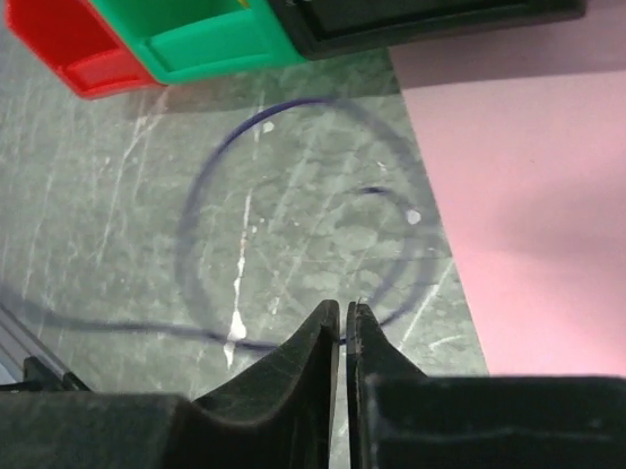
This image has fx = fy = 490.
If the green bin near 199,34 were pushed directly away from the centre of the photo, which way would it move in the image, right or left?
left
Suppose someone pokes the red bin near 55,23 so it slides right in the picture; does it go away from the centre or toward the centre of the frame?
toward the centre
